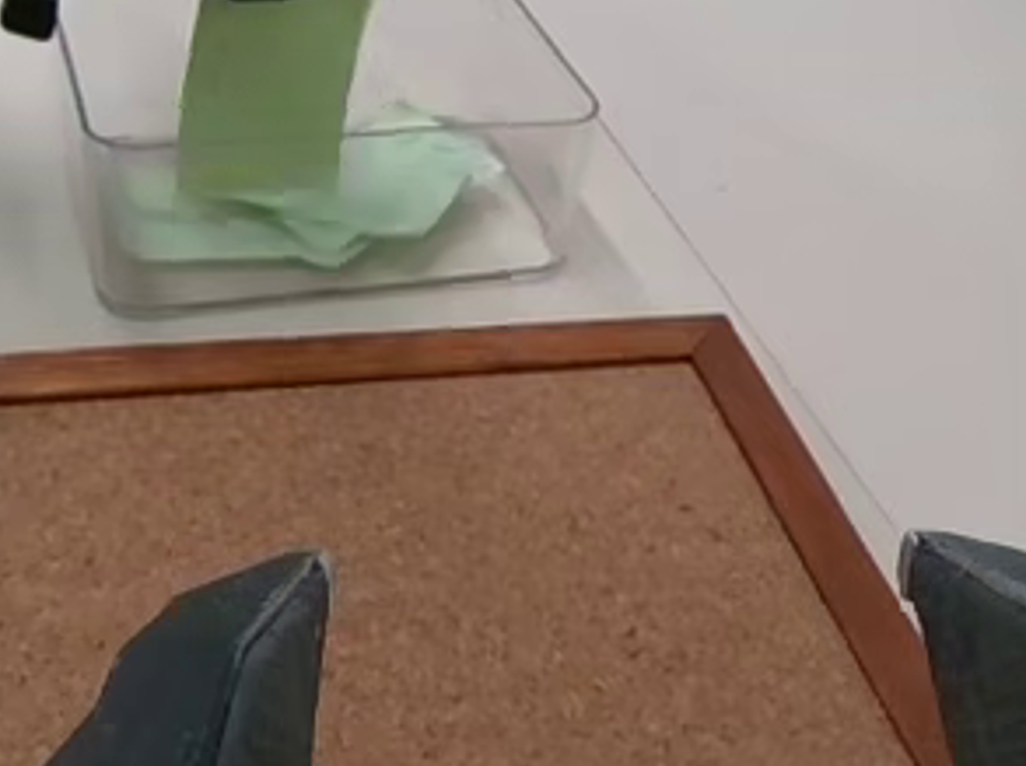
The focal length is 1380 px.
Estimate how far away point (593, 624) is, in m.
0.31
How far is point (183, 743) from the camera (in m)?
0.07
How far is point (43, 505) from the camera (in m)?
0.31
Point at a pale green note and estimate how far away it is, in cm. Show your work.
Location: (271, 61)
Edge pixels: (192, 55), (349, 89)
Apparent size = √((349 - 192)² + (89 - 55)²) = 161 px
True size ≈ 4.7 cm
Depth = focal length · true size / apparent size = 1380 · 4.7 / 161 = 40.3 cm
